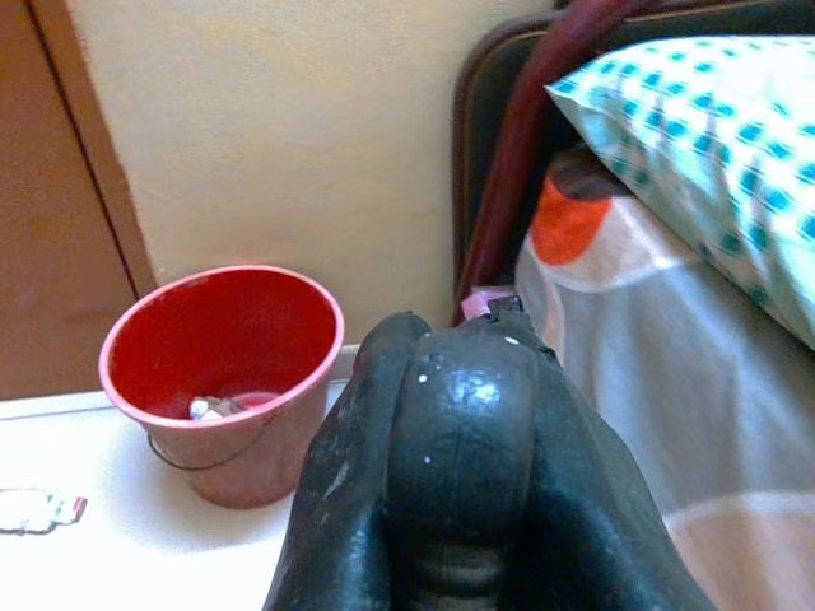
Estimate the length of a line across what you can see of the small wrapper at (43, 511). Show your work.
True span ≈ 6.3 cm
Endpoints: (43, 489), (43, 533)
Apparent span = 533 - 489 = 44 px
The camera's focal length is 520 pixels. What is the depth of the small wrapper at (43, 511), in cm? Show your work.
Distance from the camera = focal length · true span / apparent span = 520 · 6.3 / 44 = 74.5 cm
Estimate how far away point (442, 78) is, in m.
0.630
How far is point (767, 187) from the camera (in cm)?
33.9
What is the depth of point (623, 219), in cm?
46.1
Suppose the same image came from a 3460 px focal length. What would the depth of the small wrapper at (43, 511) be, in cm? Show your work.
Distance from the camera = focal length · true span / apparent span = 3460 · 6.3 / 44 = 495.4 cm
